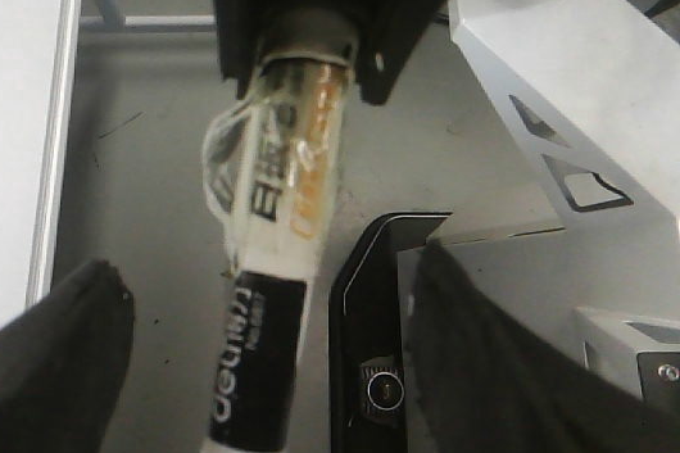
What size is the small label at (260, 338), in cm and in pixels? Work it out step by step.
Real size ~ 2.8 cm
Endpoints: (243, 448), (270, 277)
Size in pixels = sqrt((270 - 243)**2 + (448 - 277)**2) = 173 px
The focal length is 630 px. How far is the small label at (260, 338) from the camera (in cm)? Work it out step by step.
Distance = focal length * real size / size in pixels = 630 * 2.8 / 173 = 10.2 cm
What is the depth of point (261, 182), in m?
0.111
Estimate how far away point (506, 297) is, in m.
0.634
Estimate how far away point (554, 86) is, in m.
0.412
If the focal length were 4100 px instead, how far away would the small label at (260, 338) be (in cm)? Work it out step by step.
Distance = focal length * real size / size in pixels = 4100 * 2.8 / 173 = 66.4 cm
